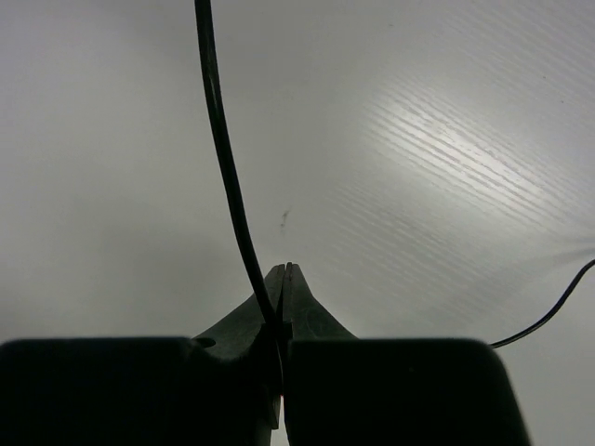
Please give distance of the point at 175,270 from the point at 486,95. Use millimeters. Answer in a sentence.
The direct distance between the point at 175,270 and the point at 486,95 works out to 219 millimetres.

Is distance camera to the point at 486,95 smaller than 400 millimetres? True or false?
true

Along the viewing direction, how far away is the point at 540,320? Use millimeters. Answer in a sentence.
The camera's distance to the point at 540,320 comes out to 228 millimetres.

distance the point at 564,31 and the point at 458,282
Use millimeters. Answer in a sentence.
The distance of the point at 564,31 from the point at 458,282 is about 159 millimetres.

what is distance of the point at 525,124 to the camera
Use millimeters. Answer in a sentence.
The z-distance from the camera to the point at 525,124 is 218 millimetres.

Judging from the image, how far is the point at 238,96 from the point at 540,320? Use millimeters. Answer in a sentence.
Between the point at 238,96 and the point at 540,320, the distance is 233 millimetres.

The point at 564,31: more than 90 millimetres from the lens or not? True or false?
true

